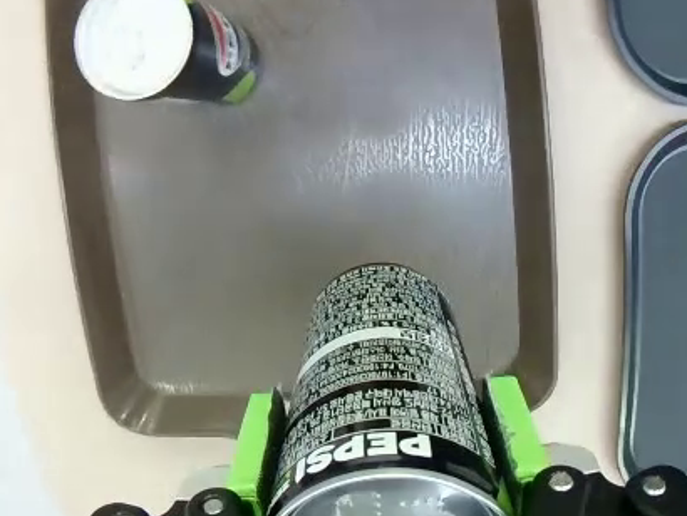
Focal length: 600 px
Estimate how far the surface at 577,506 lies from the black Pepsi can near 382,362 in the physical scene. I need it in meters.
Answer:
Approximately 0.054 m
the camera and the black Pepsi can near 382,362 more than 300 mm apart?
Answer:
No
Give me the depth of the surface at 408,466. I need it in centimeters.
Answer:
Approximately 9.8 cm
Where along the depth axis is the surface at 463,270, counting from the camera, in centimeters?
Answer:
Approximately 35.5 cm
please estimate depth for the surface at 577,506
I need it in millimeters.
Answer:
Approximately 88 mm
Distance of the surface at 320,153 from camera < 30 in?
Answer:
Yes
